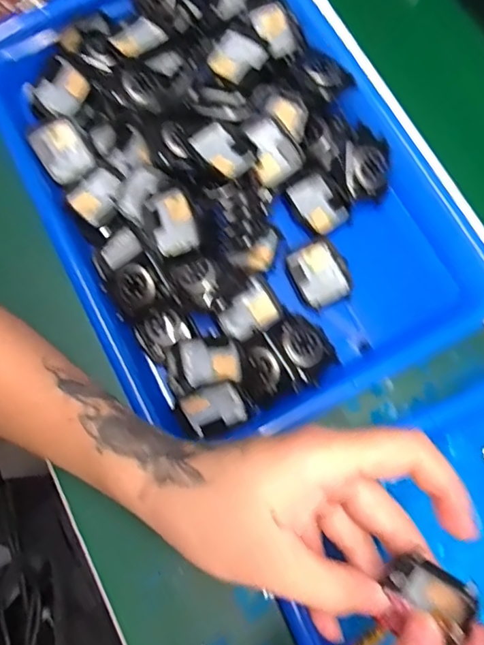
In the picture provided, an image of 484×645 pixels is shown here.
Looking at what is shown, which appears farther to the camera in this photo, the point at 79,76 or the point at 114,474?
the point at 79,76

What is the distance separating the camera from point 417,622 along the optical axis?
23.3 centimetres

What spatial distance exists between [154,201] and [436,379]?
22.1 cm

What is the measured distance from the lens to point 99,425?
10.05 inches

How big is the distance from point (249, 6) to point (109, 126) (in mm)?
132

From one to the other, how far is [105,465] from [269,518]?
0.081 meters

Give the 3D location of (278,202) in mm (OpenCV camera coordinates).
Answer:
(25, -84, 371)

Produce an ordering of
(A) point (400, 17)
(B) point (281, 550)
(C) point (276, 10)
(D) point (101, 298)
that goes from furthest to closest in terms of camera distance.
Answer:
(A) point (400, 17)
(C) point (276, 10)
(D) point (101, 298)
(B) point (281, 550)

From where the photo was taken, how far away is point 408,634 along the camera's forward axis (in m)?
0.231

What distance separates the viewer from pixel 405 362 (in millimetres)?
333

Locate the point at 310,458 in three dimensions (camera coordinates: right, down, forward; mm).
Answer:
(28, 56, 222)

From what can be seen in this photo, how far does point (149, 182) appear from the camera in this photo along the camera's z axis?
341 mm

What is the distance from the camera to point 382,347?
0.347 m

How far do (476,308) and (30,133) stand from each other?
0.324 m

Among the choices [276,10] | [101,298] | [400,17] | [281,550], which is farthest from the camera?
[400,17]

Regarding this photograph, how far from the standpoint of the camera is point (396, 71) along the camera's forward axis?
88.7cm

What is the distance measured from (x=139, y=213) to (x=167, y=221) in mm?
20

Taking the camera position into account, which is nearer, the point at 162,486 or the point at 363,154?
the point at 162,486

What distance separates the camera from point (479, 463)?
13.37 inches

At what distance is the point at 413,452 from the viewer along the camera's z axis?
0.224 meters

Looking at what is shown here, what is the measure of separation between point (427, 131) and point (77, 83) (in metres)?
0.738

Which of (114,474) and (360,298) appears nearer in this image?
(114,474)

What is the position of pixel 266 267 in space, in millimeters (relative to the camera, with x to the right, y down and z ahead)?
(16, -38, 360)
